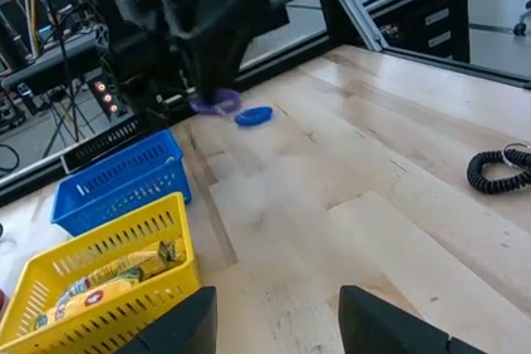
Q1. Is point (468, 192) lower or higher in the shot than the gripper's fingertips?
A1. Higher

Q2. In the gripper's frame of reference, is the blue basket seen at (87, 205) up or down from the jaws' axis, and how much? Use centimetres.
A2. 6 down

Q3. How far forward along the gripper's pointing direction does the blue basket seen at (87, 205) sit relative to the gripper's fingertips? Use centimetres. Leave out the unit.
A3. 30

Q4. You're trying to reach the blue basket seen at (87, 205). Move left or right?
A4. left

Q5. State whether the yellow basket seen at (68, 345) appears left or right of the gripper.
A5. left

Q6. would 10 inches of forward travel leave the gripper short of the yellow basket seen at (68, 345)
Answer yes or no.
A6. No

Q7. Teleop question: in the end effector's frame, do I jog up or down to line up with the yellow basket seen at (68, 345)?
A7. down

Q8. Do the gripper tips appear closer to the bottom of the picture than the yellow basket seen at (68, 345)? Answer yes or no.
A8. No

